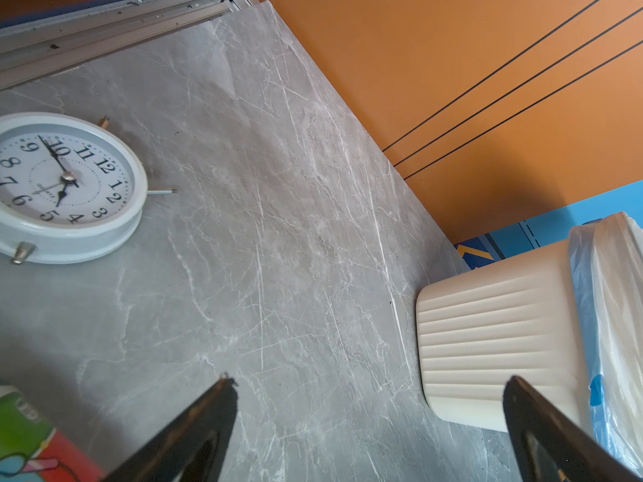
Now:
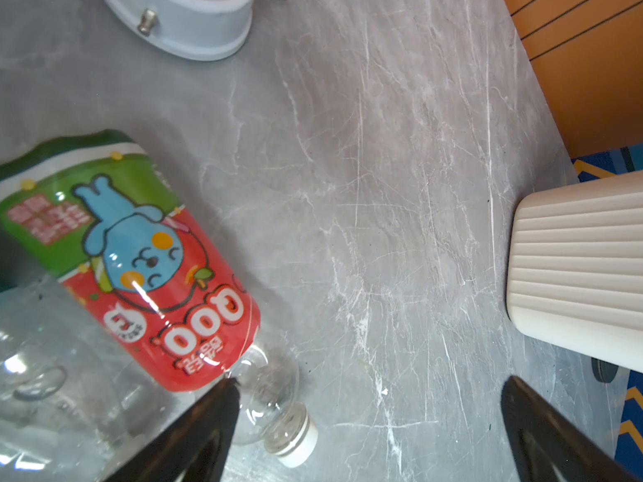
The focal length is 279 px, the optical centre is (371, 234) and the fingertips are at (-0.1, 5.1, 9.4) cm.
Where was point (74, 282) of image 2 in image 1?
out of view
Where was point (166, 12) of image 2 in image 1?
[44, 242]
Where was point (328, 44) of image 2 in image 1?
[223, 211]
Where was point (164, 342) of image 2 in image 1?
out of view
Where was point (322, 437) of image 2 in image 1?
out of view
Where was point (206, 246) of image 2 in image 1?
[78, 469]
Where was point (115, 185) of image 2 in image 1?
out of view
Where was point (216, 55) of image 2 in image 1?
[102, 253]
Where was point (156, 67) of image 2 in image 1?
[30, 279]
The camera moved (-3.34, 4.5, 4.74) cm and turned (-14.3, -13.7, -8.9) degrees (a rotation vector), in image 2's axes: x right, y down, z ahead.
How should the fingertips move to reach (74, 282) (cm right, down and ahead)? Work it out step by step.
In image 1: out of view, so can't triangulate
Depth ~ 12.1 cm
Right of the camera ~ -12.9 cm
Down from the camera ~ 1.9 cm
Offset = (right, down, depth) - fingertips = (-12.9, 1.9, 12.1) - (-0.1, 5.1, 9.4) = (-12.8, -3.2, 2.7) cm
Would closing now pinch that exact spot? no
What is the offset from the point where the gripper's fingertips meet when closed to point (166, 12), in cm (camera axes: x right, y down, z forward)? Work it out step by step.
In image 1: (44, 242)
Lens distortion: small, but non-square pixels can throw off triangulation
Depth ~ 15.4 cm
Right of the camera ~ -11.3 cm
Down from the camera ~ -11.5 cm
Offset = (right, down, depth) - fingertips = (-11.3, -11.5, 15.4) - (-0.1, 5.1, 9.4) = (-11.2, -16.6, 6.0) cm
Would closing now pinch that exact spot? no
